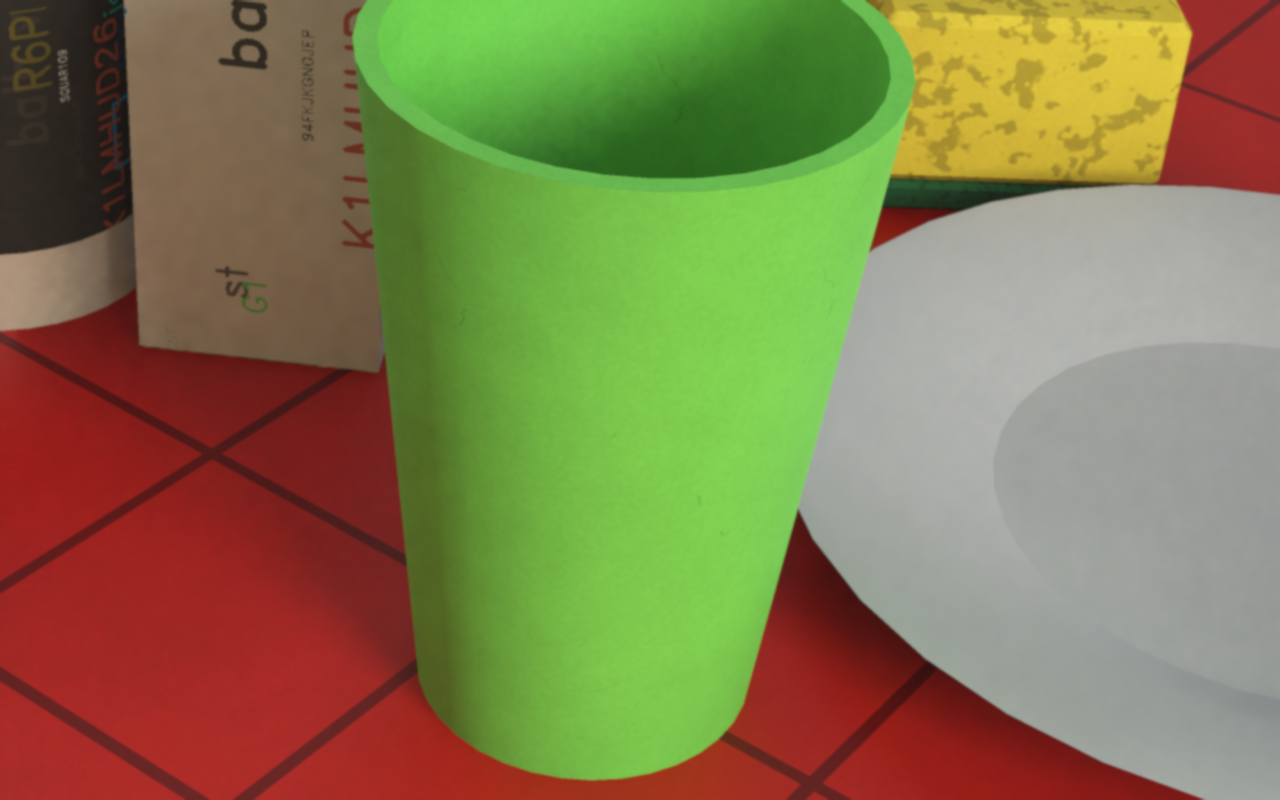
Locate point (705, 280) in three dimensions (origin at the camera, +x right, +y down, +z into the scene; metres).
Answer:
(0.008, -0.014, 0.293)

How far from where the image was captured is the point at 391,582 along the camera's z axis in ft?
1.249

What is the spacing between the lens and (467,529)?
32.6 cm

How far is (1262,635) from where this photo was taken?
380mm

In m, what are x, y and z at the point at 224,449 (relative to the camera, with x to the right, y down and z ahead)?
(-0.066, 0.008, 0.404)

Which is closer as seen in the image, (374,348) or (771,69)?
(771,69)

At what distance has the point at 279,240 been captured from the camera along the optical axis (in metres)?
0.410

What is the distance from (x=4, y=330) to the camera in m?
0.427

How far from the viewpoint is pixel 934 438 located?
0.406m

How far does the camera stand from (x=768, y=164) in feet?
1.128

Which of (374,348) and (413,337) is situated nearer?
(413,337)

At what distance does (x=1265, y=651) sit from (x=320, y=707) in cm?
14.0

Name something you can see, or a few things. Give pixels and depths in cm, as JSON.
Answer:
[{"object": "cup", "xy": [612, 341], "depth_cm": 29.7}]

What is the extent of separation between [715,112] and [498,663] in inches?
3.16

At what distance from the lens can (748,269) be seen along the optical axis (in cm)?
29.4

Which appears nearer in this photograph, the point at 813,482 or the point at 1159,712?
the point at 1159,712
